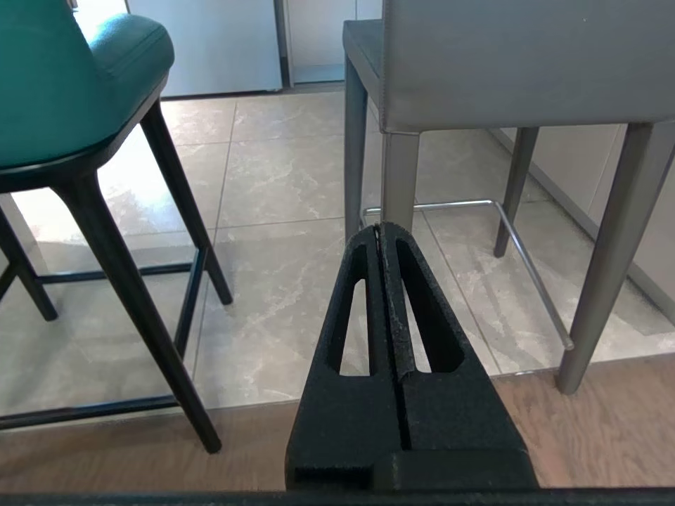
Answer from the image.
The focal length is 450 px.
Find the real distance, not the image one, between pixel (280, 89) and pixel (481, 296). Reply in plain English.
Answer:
From pixel (280, 89) to pixel (481, 296) it is 1.59 m.
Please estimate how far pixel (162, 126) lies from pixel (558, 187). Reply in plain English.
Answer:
The distance separating pixel (162, 126) and pixel (558, 187) is roughly 1.09 m.
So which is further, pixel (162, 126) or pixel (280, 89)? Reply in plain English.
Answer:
In this photo, of pixel (162, 126) and pixel (280, 89), the more distant one is pixel (280, 89).
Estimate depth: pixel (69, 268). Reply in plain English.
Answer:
The z-distance from the camera to pixel (69, 268) is 1.19 m.
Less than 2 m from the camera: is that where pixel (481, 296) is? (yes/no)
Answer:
Yes.
